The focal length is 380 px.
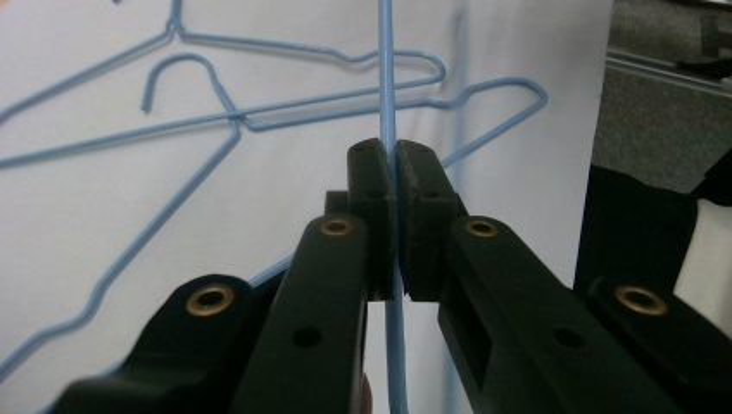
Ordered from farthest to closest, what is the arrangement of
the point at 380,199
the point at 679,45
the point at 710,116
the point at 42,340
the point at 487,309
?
the point at 679,45, the point at 710,116, the point at 42,340, the point at 380,199, the point at 487,309

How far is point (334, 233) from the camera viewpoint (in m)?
0.079

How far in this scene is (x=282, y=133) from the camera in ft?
0.874

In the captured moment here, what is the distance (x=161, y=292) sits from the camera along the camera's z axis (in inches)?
8.62

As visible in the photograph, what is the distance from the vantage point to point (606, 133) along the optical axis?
3.247 feet

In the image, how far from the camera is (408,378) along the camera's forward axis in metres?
0.199

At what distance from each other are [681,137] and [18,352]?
1.317 meters

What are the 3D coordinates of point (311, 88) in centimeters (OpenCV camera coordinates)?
(-4.1, -9.0, 28.3)

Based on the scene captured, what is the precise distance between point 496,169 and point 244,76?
20.0 centimetres

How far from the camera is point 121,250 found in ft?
0.754

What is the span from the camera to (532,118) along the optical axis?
27.1cm

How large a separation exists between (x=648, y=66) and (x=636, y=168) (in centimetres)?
37.6

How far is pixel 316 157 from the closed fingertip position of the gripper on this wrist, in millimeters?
158

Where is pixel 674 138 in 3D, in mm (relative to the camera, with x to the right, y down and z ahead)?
(816, -181, 984)

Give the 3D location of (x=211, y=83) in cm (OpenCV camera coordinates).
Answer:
(-11.8, -9.5, 28.6)

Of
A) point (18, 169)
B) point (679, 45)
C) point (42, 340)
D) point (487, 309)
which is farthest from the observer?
point (679, 45)

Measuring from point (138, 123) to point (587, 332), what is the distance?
30.3 centimetres

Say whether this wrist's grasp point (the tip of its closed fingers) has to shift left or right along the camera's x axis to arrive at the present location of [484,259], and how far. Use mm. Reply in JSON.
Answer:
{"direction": "right", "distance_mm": 18}

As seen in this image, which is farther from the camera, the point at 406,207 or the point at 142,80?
the point at 142,80

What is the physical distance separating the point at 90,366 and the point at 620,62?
53.88 inches

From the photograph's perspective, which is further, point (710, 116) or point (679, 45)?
point (679, 45)

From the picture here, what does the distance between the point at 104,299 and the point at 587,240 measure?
13.12 inches

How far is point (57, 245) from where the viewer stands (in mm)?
231

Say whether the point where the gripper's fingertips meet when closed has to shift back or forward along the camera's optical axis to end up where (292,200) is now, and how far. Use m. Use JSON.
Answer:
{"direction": "forward", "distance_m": 0.136}

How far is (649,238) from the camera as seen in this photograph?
28.3cm

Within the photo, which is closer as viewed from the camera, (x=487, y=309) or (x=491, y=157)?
(x=487, y=309)

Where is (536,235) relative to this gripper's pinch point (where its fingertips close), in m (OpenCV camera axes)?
(0.101, 0.022, 0.126)
